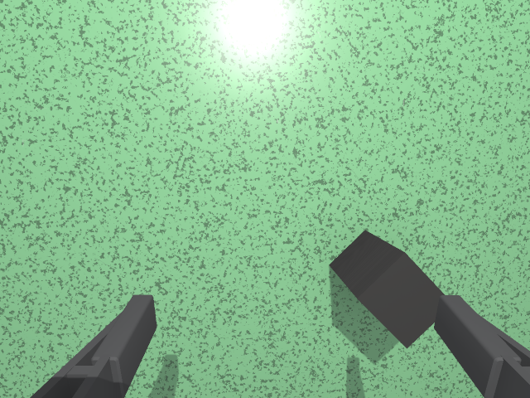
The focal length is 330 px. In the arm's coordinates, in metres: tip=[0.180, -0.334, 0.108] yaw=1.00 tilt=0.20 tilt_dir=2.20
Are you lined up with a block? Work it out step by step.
Block: at (389, 286)
Where the gripper would land: (268, 235)
Error right in the picture ≈ 0.057 m
Error up in the picture ≈ -0.015 m
Picture right, in the arm's axes = (cos(yaw), sin(yaw)) = (cos(1.00), sin(1.00)) = (0.540, 0.841)
Picture up, in the arm's axes = (-sin(yaw), cos(yaw)) = (-0.841, 0.540)
Move = error right × picture right + error up × picture up = 0.057 × (0.540, 0.841) + (-0.015) × (-0.841, 0.540) = (0.043, 0.040) m
Goal = tip + move = (0.180, -0.334) + (0.043, 0.040) = (0.223, -0.294) m
Length of the move = √(0.043² + 0.040²) = 0.059 m
Lined up (within 0.02 m)? 0.059 ≥ 0.02, so no
